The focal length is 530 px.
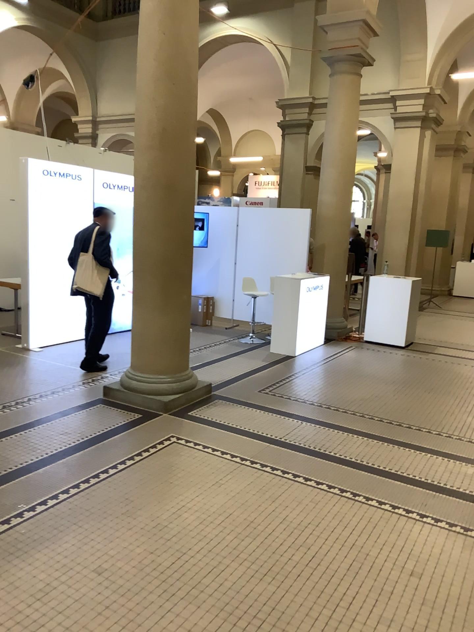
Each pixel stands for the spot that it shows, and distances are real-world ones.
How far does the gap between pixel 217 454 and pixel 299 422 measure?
0.96 meters

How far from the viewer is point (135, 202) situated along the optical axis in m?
4.38

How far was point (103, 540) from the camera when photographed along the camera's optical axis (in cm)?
263

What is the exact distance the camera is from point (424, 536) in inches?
111

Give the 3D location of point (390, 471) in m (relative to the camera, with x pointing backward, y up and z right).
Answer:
(-3.58, -1.07, 1.03)

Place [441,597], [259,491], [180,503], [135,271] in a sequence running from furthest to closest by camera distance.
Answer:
[135,271] → [259,491] → [180,503] → [441,597]

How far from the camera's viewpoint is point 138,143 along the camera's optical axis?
4.26 m

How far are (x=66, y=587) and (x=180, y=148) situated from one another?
3.33 meters

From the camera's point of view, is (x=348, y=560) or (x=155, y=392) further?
(x=155, y=392)

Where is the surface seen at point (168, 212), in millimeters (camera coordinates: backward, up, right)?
(-4434, 857, -590)

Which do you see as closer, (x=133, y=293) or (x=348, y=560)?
(x=348, y=560)

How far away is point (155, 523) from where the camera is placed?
281 cm

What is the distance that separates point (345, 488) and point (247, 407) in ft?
5.02

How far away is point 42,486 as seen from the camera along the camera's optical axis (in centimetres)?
312

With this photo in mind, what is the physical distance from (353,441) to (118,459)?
5.78 ft

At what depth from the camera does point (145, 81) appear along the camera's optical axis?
4180 mm

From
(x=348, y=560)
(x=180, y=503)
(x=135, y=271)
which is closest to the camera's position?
(x=348, y=560)

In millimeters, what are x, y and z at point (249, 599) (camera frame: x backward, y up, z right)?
(-2273, -1233, 49)

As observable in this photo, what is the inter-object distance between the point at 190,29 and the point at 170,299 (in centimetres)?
221

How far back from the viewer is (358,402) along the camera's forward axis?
16.3 ft

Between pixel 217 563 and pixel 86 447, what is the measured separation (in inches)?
61.1

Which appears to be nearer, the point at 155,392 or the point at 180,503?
the point at 180,503

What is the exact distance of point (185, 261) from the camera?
15.0 ft
